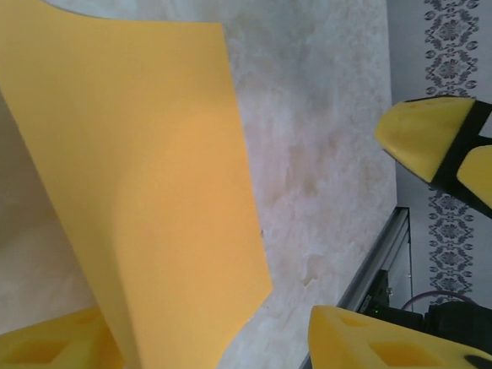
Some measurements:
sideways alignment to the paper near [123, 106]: left 1.7 inches
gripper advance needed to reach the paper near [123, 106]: 3.2 inches
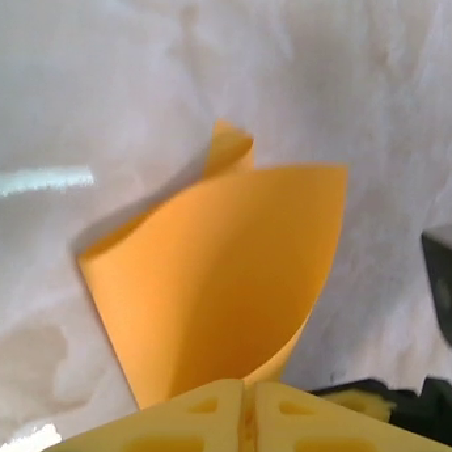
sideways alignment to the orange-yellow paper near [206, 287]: left 0.5 inches
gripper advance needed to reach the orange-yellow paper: 1.9 inches
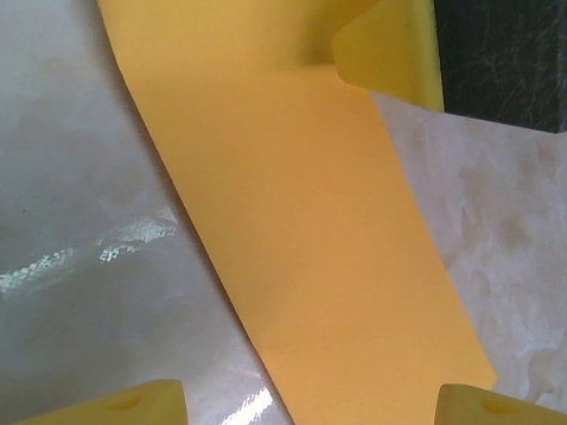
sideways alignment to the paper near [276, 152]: left 0.4 inches
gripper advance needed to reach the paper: 3.0 inches
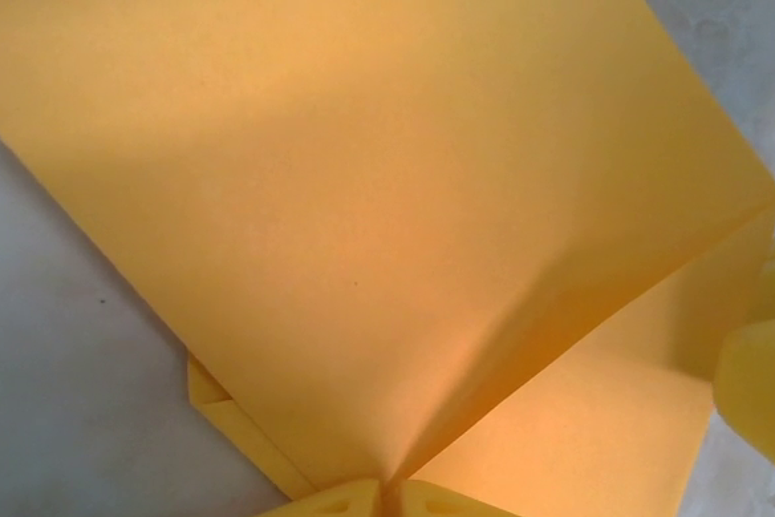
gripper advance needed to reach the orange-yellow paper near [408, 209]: 0.9 inches
